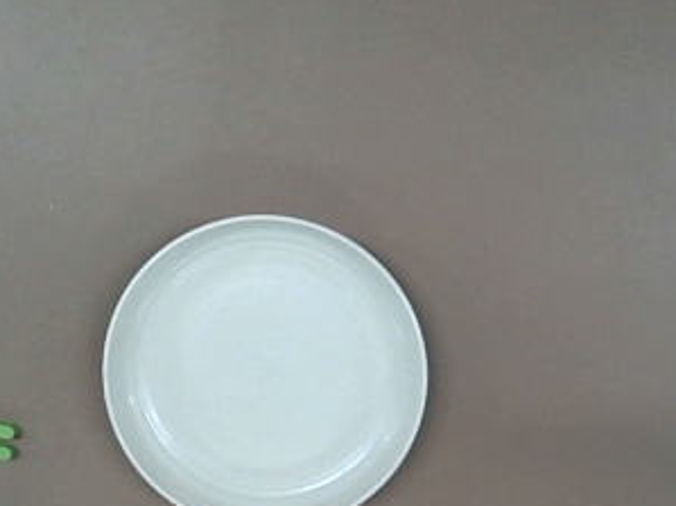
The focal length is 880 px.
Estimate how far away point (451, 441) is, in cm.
56.9
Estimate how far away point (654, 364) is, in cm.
55.9
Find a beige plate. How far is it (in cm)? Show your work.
Pixel: (265, 376)
Edge pixels: (102, 374), (428, 374)
Span in pixels = 428 - 102 = 326 px
Physical span ≈ 20.0 cm
Distance = focal length × physical span / span in pixels = 880 × 20.0 / 326 = 54.0 cm
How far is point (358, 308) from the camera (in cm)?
54.4
